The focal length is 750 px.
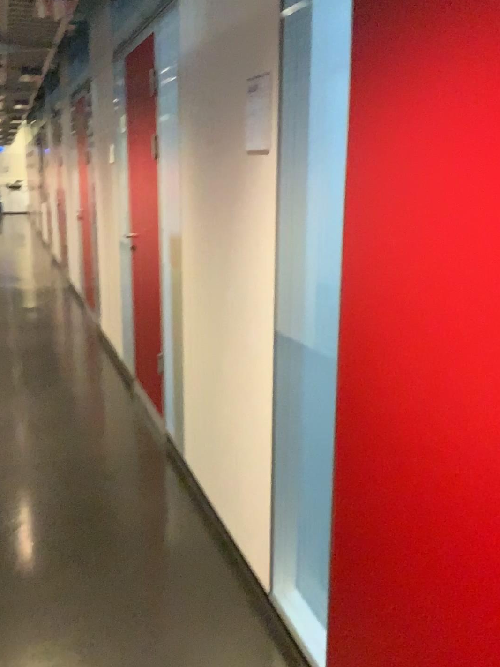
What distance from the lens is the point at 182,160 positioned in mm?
3147

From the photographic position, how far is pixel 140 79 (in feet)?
12.7

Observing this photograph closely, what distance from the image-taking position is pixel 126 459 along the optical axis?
3.87 meters

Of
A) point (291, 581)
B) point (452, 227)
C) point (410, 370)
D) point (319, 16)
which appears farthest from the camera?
point (291, 581)

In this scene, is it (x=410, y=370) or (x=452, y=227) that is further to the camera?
(x=410, y=370)

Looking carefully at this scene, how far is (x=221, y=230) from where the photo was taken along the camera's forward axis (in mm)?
2641

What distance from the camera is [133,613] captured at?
2474 millimetres

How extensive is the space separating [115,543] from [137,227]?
187cm

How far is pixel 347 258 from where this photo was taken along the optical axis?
1.72 metres

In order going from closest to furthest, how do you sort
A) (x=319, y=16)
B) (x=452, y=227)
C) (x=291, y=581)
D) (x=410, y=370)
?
(x=452, y=227)
(x=410, y=370)
(x=319, y=16)
(x=291, y=581)

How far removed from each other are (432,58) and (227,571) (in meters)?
2.02

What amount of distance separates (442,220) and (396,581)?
76 cm

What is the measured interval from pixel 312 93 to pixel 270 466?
1143 mm

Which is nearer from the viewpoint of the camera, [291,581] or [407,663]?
[407,663]

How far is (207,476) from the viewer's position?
301 centimetres

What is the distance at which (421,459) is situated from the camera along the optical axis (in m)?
1.45

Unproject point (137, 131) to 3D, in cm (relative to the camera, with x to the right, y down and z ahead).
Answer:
(-61, -108, 403)

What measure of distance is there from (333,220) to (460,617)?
104 cm

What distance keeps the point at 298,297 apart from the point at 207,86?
0.98m

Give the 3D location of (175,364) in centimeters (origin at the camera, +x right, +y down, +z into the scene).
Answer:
(-35, 14, 351)

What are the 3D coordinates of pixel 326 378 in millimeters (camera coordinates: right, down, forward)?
(217, 127, 2118)

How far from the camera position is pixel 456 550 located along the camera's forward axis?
1334mm
